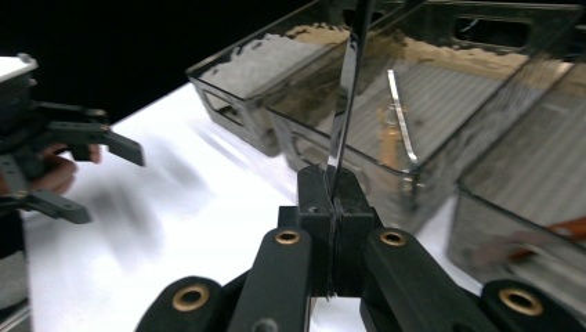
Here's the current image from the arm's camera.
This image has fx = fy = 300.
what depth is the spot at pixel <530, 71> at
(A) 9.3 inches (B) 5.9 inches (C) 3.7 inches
(A)
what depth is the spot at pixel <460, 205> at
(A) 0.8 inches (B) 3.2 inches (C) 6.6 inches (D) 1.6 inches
(C)
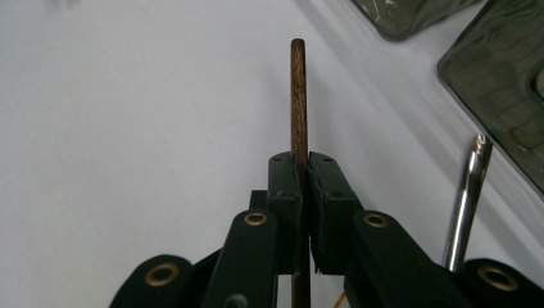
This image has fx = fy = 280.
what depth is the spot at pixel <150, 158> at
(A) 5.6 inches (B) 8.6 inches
(A)
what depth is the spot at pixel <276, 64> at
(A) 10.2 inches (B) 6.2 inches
(B)
